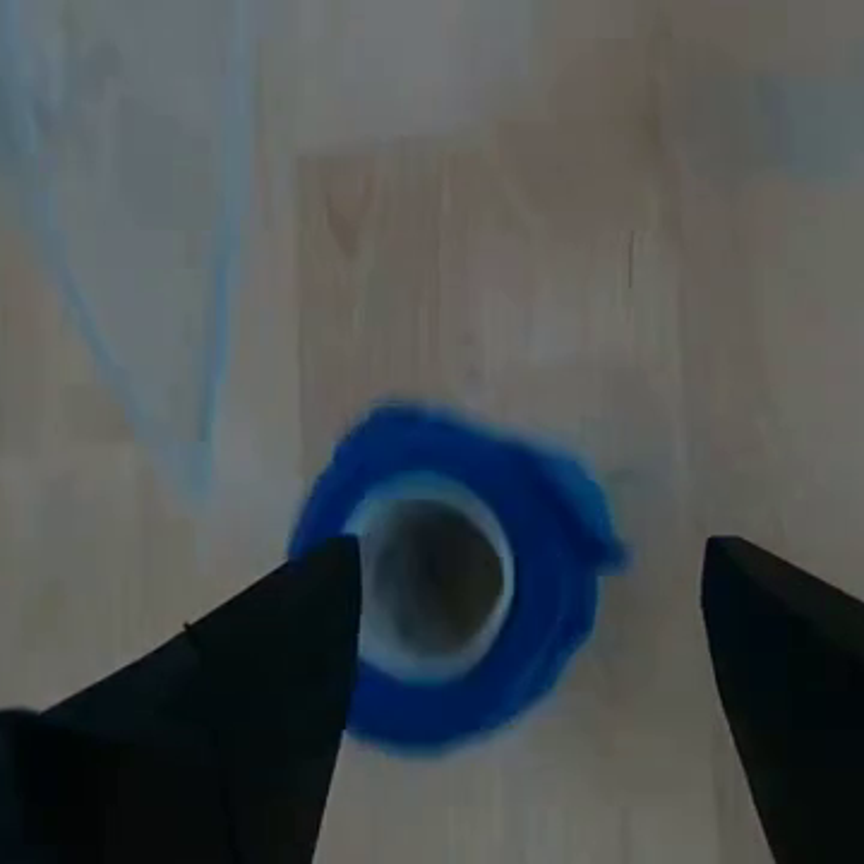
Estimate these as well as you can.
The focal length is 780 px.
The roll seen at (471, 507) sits 16 mm from the gripper's fingertips.
